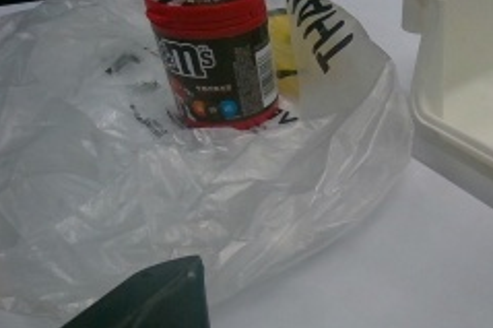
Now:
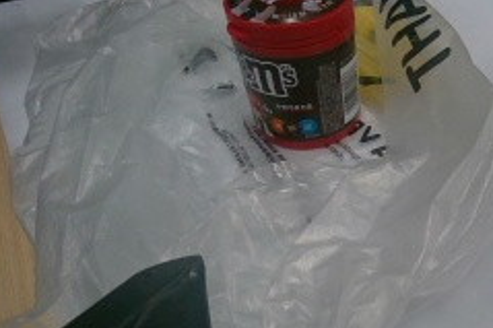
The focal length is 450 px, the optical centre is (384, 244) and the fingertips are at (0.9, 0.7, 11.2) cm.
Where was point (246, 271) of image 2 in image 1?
[166, 211]
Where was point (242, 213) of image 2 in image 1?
[162, 164]
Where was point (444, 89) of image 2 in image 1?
[348, 67]
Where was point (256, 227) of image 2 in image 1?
[176, 176]
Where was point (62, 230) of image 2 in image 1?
out of view
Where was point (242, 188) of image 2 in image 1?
[162, 143]
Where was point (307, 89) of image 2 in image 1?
[225, 70]
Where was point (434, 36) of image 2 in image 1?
[339, 25]
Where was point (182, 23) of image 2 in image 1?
[104, 23]
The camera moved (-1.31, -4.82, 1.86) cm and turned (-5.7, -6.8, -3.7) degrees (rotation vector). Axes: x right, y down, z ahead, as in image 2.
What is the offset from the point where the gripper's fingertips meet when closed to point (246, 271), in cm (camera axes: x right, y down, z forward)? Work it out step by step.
Match in image 1: (166, 211)
Lens distortion: small
Without the rotation = (166, 211) rotated by (5.7, 6.8, 3.7) degrees = (230, 156)
Disparity in y = 156 − 271 = -115 px
Pixels from centre = 156 − 244 = -88 px
Depth = (focal length × move down − pixels from centre × move ahead) ÷ disparity = (450 × (-4.82) − (-88) × 1.86) ÷ (-115) = (-2169 − (-163.68)) ÷ (-115) = -2005.32 ÷ (-115) = 17.4 cm
Right of the camera = (x − centre x) × depth ÷ focal length = (246 − 384) × 17.4 ÷ 450 = -5.3 cm
Down from the camera = (y − centre y) × depth ÷ focal length = (271 − 244) × 17.4 ÷ 450 = 1.0 cm
Offset = (right, down, depth) − fingertips = (-5.3, 1.0, 17.4) − (0.9, 0.7, 11.2) = (-6.2, 0.3, 6.2) cm
Would closing now pinch that exact spot? no
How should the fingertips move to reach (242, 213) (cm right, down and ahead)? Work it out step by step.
Match in image 1: (162, 164)
Lens distortion: small
Without the rotation = (162, 164) rotated by (5.7, 6.8, 3.7) degrees = (227, 110)
Disparity in y = 110 − 213 = -103 px
Pixels from centre = 110 − 244 = -134 px
Depth = (focal length × move down − pixels from centre × move ahead) ÷ disparity = (450 × (-4.82) − (-134) × 1.86) ÷ (-103) = (-2169 − (-249.24)) ÷ (-103) = -1919.76 ÷ (-103) = 18.6 cm
Right of the camera = (x − centre x) × depth ÷ focal length = (242 − 384) × 18.6 ÷ 450 = -5.9 cm
Down from the camera = (y − centre y) × depth ÷ focal length = (213 − 244) × 18.6 ÷ 450 = -1.3 cm
Offset = (right, down, depth) − fingertips = (-5.9, -1.3, 18.6) − (0.9, 0.7, 11.2) = (-6.8, -2.0, 7.4) cm
Would closing now pinch that exact spot? no
